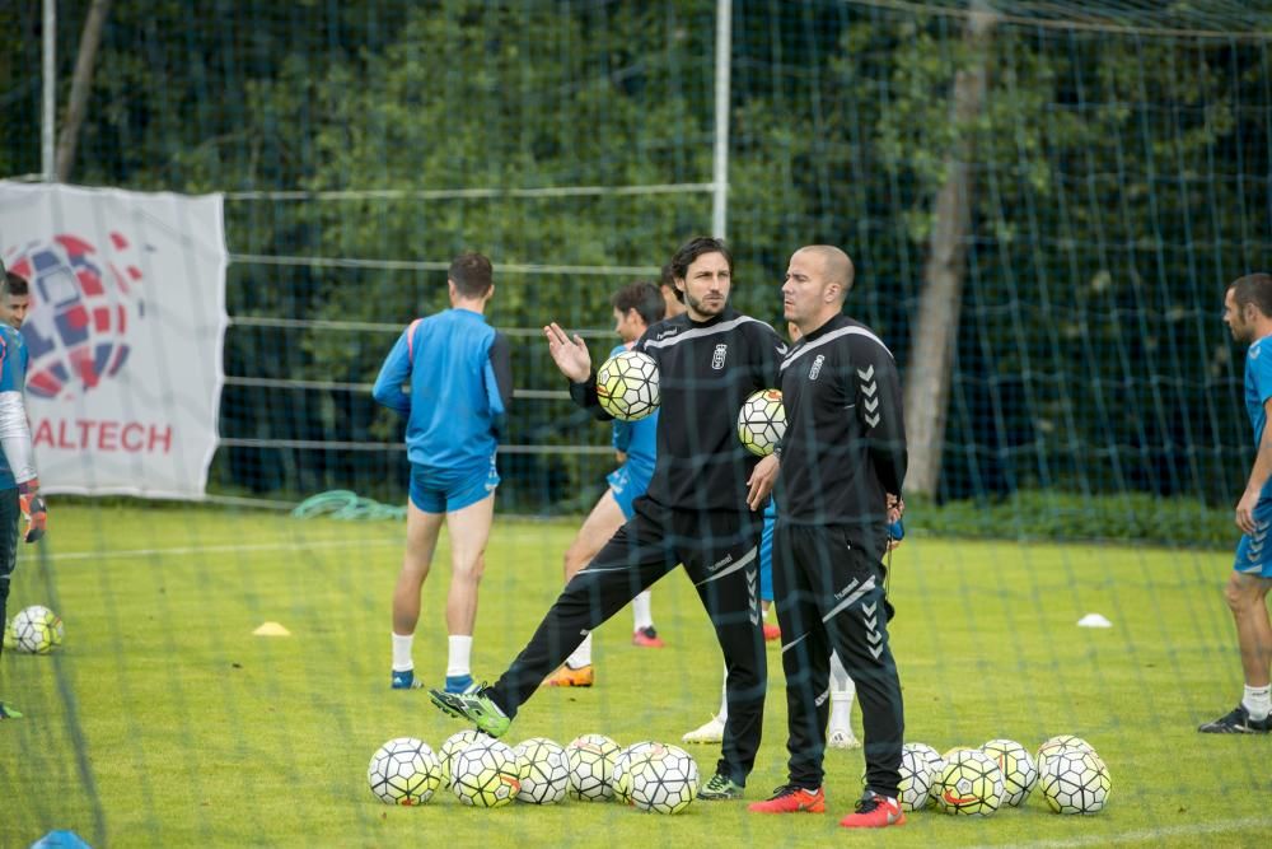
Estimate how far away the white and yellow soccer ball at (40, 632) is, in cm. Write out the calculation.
Edge pixels: (11, 629), (63, 629)
Actual size ≈ 27.3 cm
Size in pixels = 63 − 11 = 52 px
Focal length ≈ 3540 px
Distance from the camera = focal length × actual size ÷ size in pixels = 3540 × 27.3 ÷ 52 = 1858.5 cm
